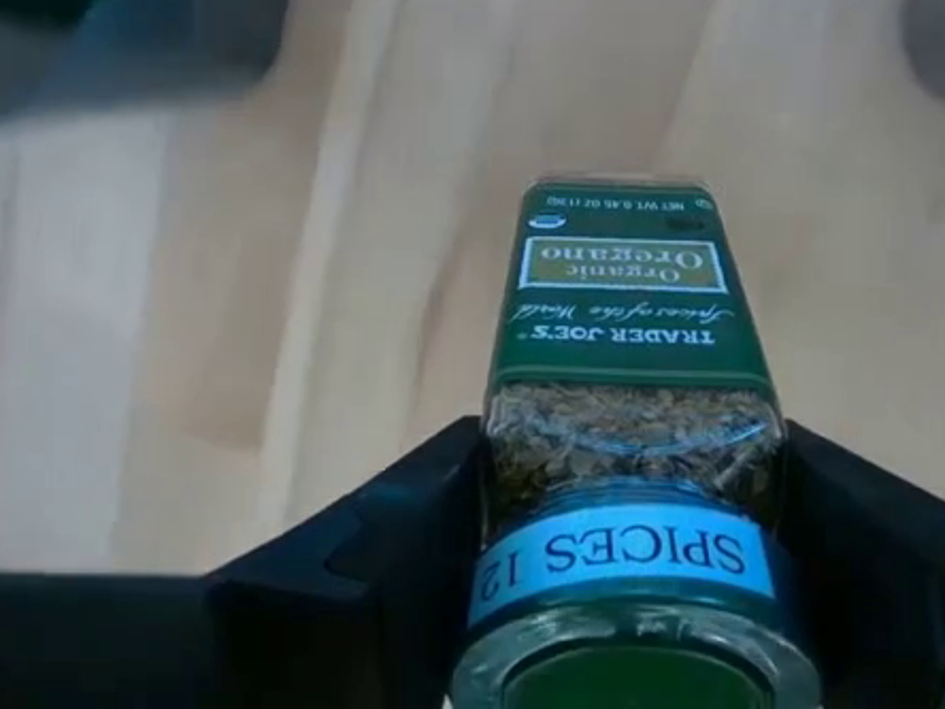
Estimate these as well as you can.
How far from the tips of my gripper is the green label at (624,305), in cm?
Looks like 2.4 centimeters.
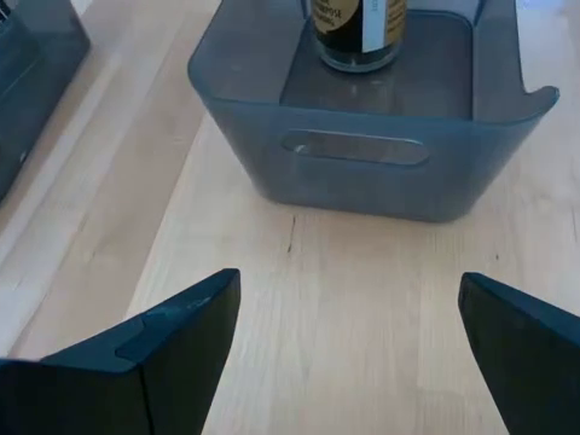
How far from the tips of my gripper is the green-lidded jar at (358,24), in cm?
Looks like 17.2 centimeters.
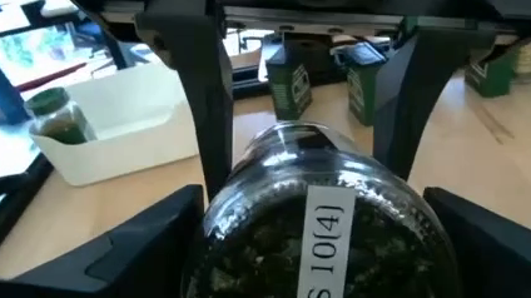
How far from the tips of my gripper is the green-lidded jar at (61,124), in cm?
Looks like 41.6 centimeters.
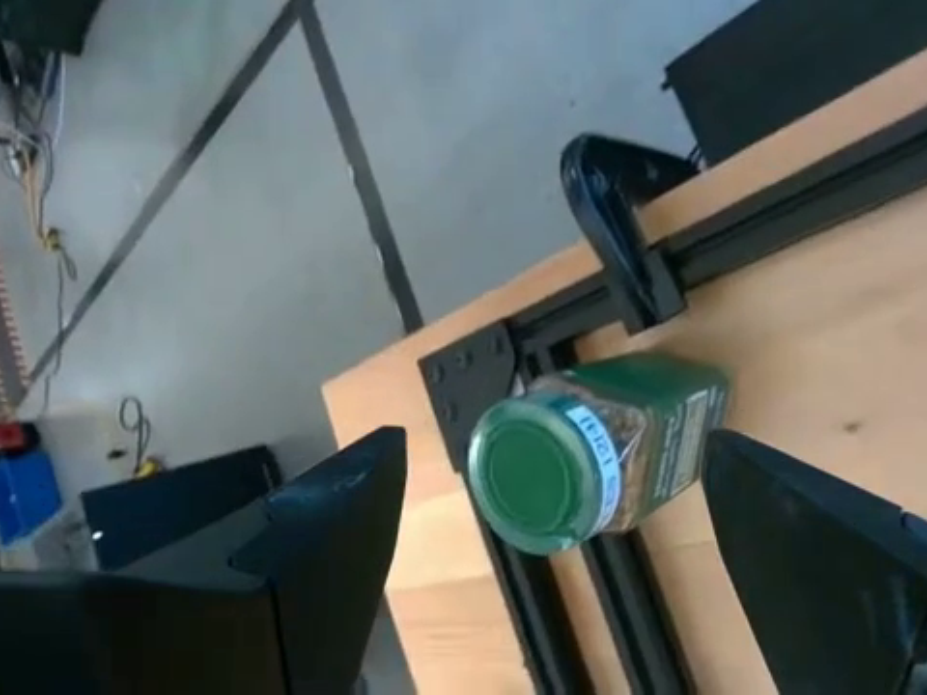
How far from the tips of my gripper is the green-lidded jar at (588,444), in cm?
Looks like 6.1 centimeters.
